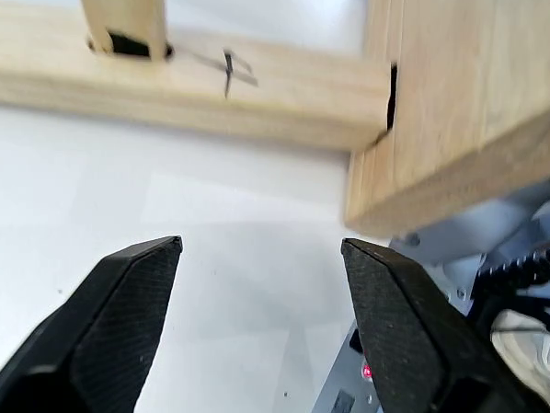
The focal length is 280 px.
[request] How far is the spot at pixel (88, 295) from me, looking through this camera? Reply in plain English.
[reply] The range from the camera to the spot at pixel (88, 295) is 2.3 inches.
[request] How far is the spot at pixel (117, 326) from where the picture was taken? Reply in plain English.
[reply] The spot at pixel (117, 326) appears at a camera distance of 2.3 inches.
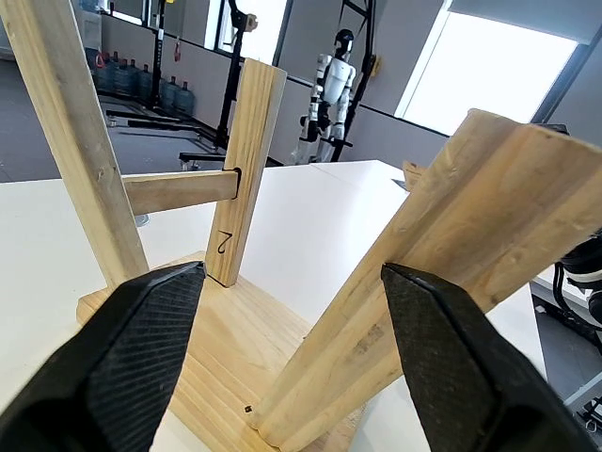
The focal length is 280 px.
[request] How far is the spot at pixel (336, 413) from me, looking through this camera? Reply in plain English.
[reply] The range from the camera to the spot at pixel (336, 413) is 5.7 inches.
[request] How far is the spot at pixel (102, 228) from where the picture was taken? Reply in plain English.
[reply] The spot at pixel (102, 228) appears at a camera distance of 5.8 inches.
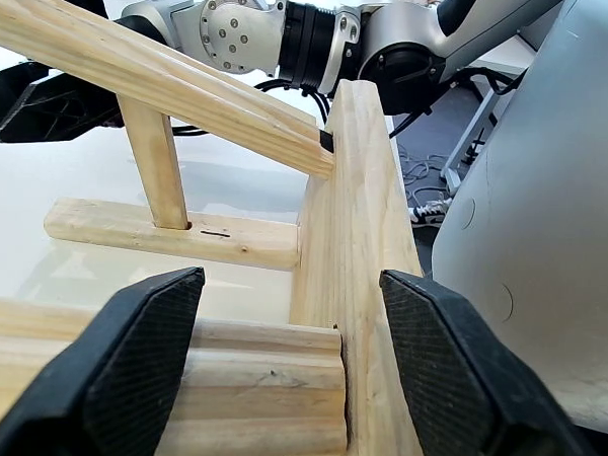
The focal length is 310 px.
[request] How far is the spot at pixel (606, 374) from me, looking through this camera? Reply in plain English.
[reply] The range from the camera to the spot at pixel (606, 374) is 4.9 inches.
[request] How far is the spot at pixel (445, 361) from where the picture was taken? Reply in plain English.
[reply] The spot at pixel (445, 361) appears at a camera distance of 2.4 inches.
